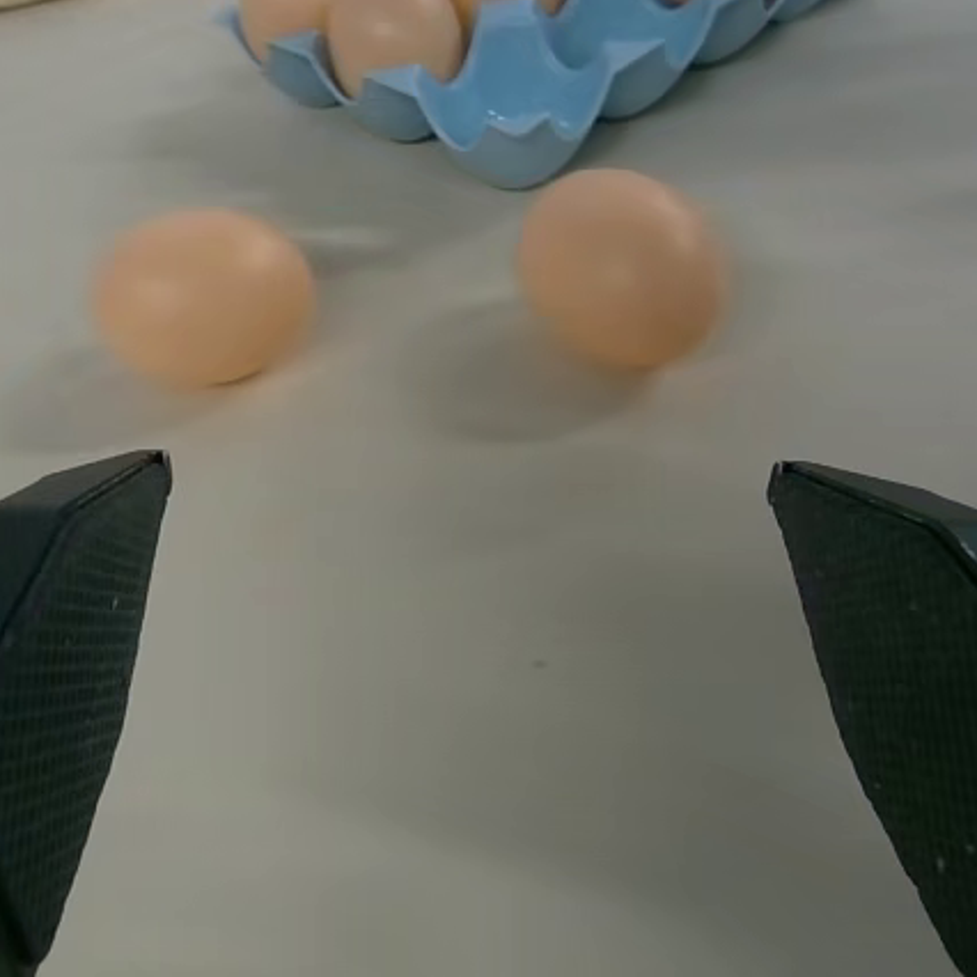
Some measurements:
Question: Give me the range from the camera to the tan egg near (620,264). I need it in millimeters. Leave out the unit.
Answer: 176

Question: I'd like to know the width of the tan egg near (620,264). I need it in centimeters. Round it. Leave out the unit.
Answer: 5

